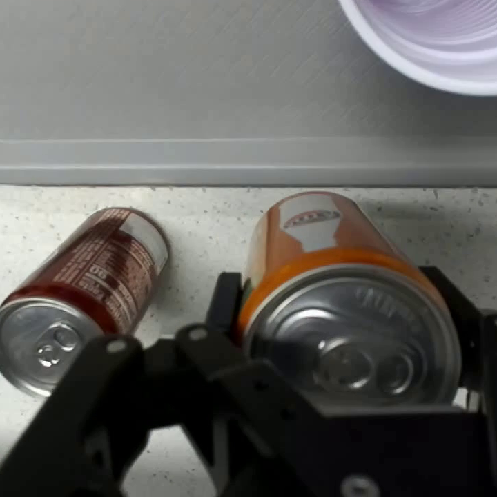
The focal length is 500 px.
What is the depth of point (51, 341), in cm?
20.9
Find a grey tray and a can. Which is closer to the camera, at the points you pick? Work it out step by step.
Grey tray: pixel (56, 92), depth ≈ 26.8 cm
Can: pixel (81, 299), depth ≈ 20.7 cm
Depths: 20.7 < 26.8
Answer: can
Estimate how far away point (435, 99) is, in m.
0.25
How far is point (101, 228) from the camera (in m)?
0.26
